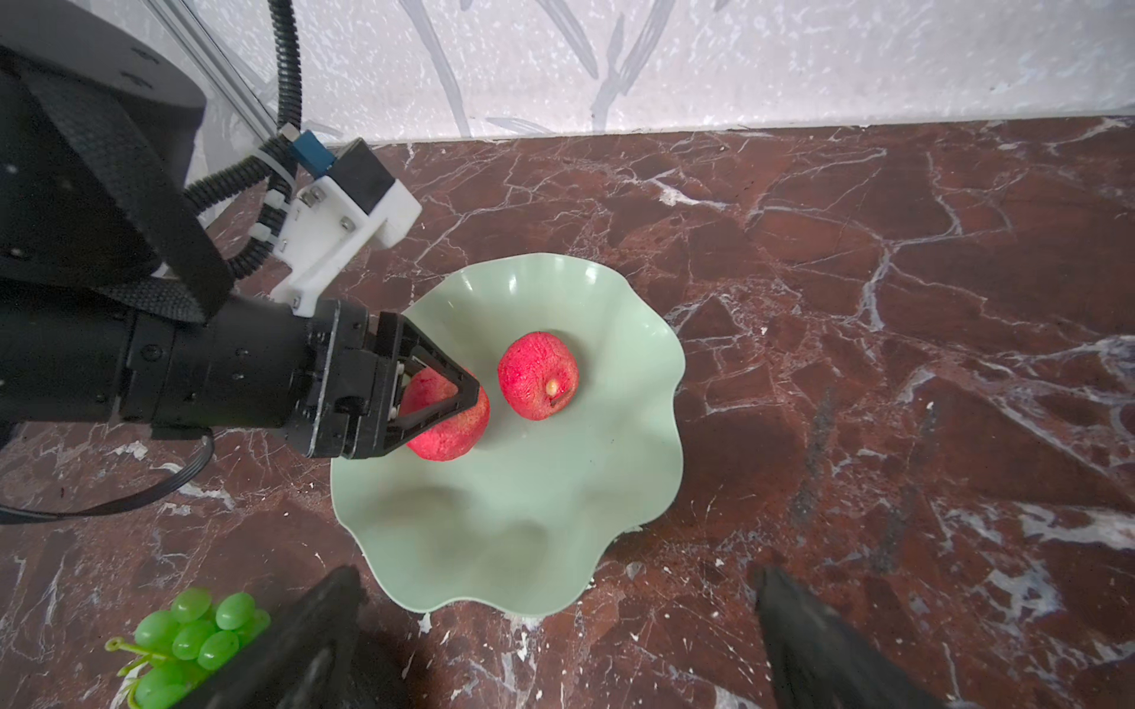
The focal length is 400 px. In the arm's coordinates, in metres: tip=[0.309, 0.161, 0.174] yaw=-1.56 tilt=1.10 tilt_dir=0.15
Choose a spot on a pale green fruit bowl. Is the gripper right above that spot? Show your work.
Pale green fruit bowl: at (494, 527)
Where the gripper would land: (625, 626)
Offset right in the image ≈ -0.077 m
Offset up in the image ≈ 0.052 m
Image right, in the arm's axes = (cos(yaw), sin(yaw)) = (cos(-1.56), sin(-1.56)) = (0.011, -1.000)
Image up, in the arm's axes = (-sin(yaw), cos(yaw)) = (1.000, 0.011)
Move = offset right × image right + offset up × image up = -0.077 × (0.011, -1.000) + 0.052 × (1.000, 0.011) = (0.051, 0.078) m
Target = tip + move = (0.309, 0.161) + (0.051, 0.078) = (0.360, 0.239) m
Length of the move = √(0.051² + 0.078²) = 0.093 m
Lined up (within 0.02 m)? 0.093 ≥ 0.02, so no
